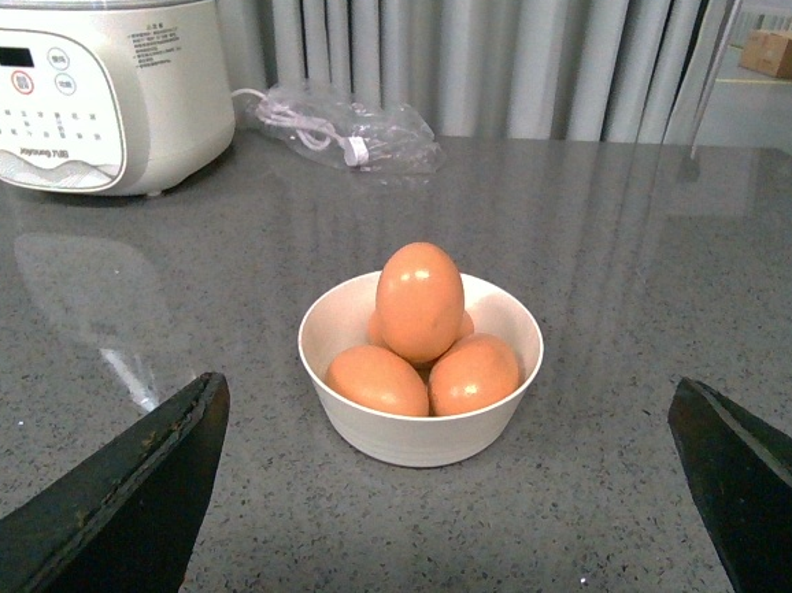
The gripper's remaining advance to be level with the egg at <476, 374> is 4.5 in.
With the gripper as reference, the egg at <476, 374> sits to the right.
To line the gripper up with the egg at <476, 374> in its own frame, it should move 1.1 in right and 3.7 in down.
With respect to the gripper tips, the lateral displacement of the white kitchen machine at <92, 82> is 9.8 in left.
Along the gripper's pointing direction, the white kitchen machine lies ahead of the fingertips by 14.4 in.
